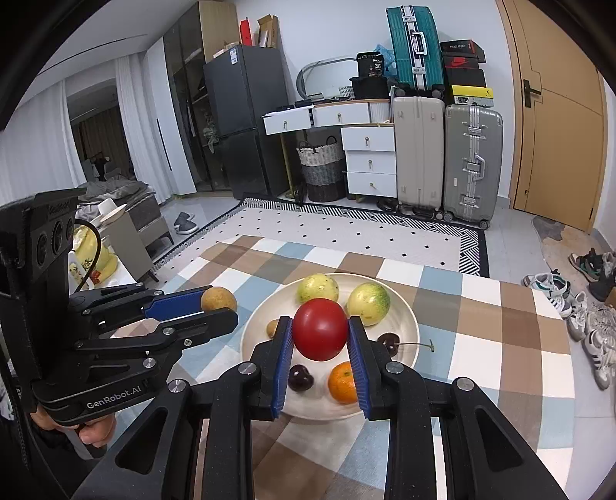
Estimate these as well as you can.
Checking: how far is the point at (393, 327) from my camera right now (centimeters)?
approximately 32.8 cm
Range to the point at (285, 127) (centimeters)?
approximately 202.5 cm
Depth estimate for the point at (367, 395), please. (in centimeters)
approximately 7.3 cm
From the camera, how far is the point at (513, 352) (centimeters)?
approximately 24.4 cm
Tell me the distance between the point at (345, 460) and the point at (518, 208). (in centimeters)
approximately 281.3 cm
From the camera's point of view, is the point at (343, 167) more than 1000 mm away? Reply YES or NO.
YES
